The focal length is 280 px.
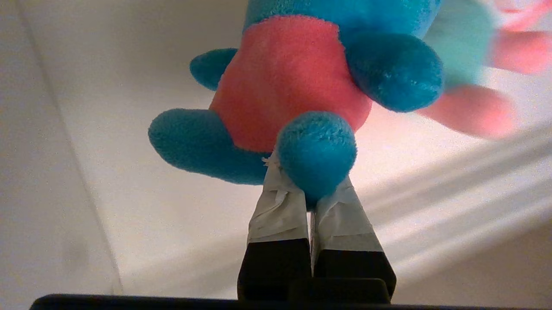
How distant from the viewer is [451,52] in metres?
0.230

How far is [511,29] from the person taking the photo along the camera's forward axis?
234mm

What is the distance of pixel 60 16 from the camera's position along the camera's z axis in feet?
0.783

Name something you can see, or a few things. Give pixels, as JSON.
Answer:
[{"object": "red belly", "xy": [293, 81]}]

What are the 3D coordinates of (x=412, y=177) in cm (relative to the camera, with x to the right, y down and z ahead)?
(14.2, 2.0, 29.0)

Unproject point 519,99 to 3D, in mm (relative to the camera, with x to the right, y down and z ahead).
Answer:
(267, -65, 304)

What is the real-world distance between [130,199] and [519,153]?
0.410 meters

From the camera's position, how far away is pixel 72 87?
0.240 metres

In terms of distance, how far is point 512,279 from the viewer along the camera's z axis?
36.5 centimetres

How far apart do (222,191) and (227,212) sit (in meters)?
0.020

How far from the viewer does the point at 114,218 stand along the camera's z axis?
0.802 ft

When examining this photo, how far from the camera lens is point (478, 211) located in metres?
0.307

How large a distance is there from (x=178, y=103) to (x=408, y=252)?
0.912 ft

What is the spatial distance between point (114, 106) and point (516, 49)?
0.351m

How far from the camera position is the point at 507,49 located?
0.239 m
